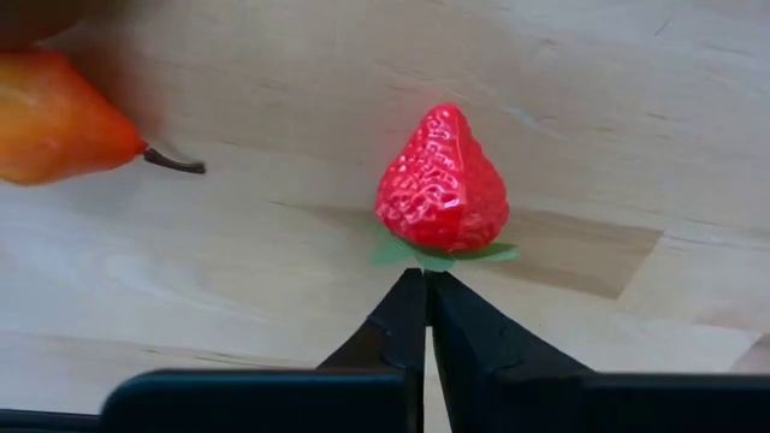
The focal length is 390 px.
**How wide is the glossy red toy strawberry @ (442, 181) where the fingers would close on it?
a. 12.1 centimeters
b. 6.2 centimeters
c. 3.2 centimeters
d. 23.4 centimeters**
c

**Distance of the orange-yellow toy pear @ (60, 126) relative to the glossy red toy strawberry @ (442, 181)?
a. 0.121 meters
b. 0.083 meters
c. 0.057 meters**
b

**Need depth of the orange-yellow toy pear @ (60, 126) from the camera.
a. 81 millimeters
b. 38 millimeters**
a

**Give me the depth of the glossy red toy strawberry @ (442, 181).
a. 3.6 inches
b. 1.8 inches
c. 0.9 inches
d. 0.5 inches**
a

